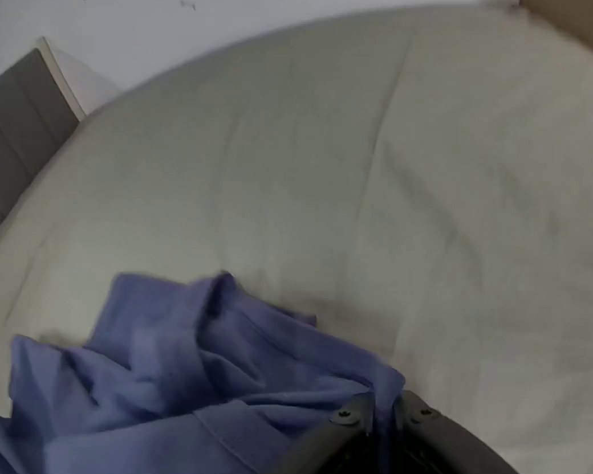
Operator: Would you say the spot at (279,114) is behind the spot at (335,130), depth-wise, from the camera's view?
[1] No
[2] Yes
Robot: 2
Operator: How far back from the lens is the spot at (387,39)?
[1] 123 millimetres
[2] 244 millimetres
[3] 962 millimetres
[4] 484 millimetres
Robot: 4
Operator: How far away does the spot at (401,27) sit from the point where this was shot?
[1] 528 millimetres
[2] 300 millimetres
[3] 97 millimetres
[4] 171 millimetres
Robot: 1
Operator: Is the camera closer to the spot at (457,371) than to the spot at (100,261)?
[1] Yes
[2] No
Robot: 1
Operator: From where this photo was taken, how far away is the spot at (164,236)?
[1] 107 millimetres
[2] 294 millimetres
[3] 177 millimetres
[4] 65 millimetres
Robot: 2
Operator: The spot at (335,130) from the spot at (279,114), distance?
[1] 96 millimetres
[2] 174 millimetres
Robot: 1
